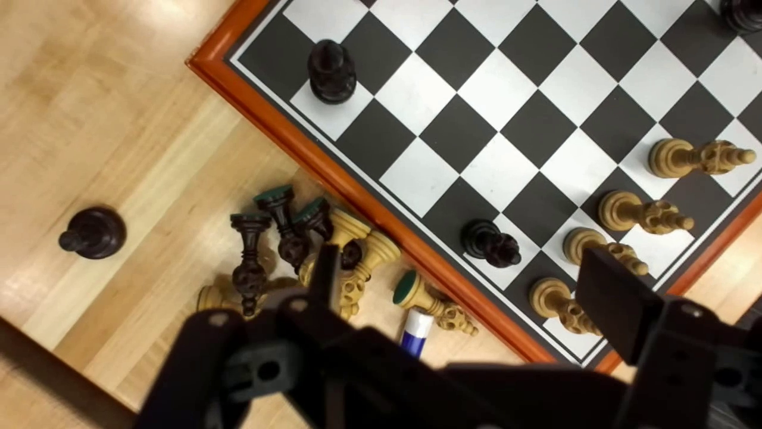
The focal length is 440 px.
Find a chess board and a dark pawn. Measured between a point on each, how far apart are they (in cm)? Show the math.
Chess board: pixel (496, 161), depth ≈ 29.9 cm
Dark pawn: pixel (98, 232), depth ≈ 29.3 cm
Offset across the image ≈ 27.3 cm
Depth offset = 29.9 - 29.3 = 0.6 cm
Straight-line distance = sqrt(offset across the image^2 + depth offset^2) = sqrt(27.3^2 + 0.6^2) = 27.3 cm
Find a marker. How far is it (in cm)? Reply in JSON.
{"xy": [414, 335], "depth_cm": 31.1}
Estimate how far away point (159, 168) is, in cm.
30.4
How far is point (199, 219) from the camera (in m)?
0.310
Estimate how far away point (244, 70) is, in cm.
28.3
